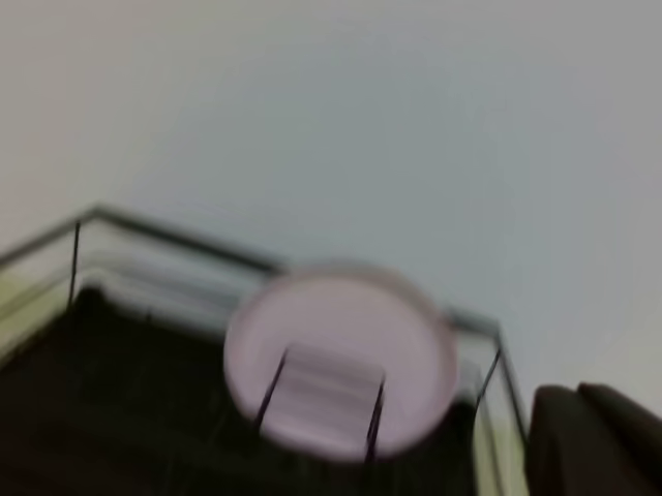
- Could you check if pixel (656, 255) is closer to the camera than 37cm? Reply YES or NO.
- NO
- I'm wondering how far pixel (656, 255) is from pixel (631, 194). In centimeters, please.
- approximately 5.5cm
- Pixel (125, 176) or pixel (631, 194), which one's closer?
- pixel (631, 194)
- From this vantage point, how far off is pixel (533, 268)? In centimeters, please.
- approximately 49.7cm
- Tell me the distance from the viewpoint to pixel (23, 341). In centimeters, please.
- approximately 50.4cm
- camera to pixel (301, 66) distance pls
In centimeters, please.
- approximately 45.7cm
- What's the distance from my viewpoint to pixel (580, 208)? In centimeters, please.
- approximately 46.7cm
